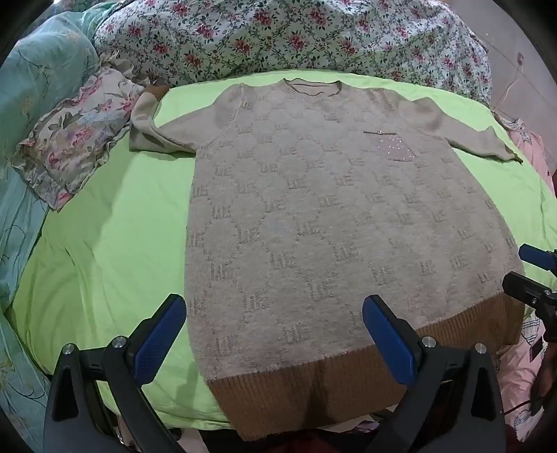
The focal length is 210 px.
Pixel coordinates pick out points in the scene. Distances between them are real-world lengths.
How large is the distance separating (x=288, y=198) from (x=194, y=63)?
521 mm

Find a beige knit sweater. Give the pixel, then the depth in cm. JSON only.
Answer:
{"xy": [331, 216], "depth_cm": 24.1}

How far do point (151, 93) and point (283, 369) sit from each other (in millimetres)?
649

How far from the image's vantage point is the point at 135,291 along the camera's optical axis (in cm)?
22.7

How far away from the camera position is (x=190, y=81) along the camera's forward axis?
48.5 centimetres

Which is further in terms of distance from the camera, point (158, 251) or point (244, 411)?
point (158, 251)

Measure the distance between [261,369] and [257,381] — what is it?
0.040 ft

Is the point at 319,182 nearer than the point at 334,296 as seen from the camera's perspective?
No

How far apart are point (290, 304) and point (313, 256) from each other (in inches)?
2.14

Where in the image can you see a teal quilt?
(31, 105)

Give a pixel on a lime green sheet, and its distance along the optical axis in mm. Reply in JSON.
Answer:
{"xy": [115, 244], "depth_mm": 264}

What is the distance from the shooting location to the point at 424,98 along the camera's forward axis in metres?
0.36

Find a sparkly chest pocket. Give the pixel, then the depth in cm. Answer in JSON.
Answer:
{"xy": [395, 148], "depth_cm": 31.4}

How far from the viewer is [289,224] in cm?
23.8

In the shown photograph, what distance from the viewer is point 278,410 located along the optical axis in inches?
5.71

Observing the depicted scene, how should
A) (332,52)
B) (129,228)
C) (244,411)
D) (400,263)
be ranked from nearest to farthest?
(244,411)
(400,263)
(129,228)
(332,52)

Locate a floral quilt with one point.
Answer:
(279, 38)

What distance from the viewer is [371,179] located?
0.908ft

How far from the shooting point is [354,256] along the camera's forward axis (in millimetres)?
210

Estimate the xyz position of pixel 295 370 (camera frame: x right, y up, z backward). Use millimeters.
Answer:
(18, -120, -162)

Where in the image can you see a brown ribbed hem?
[348,383]

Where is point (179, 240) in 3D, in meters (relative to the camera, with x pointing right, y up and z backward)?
(-0.122, -0.008, -0.261)

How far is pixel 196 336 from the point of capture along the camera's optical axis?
0.607 feet
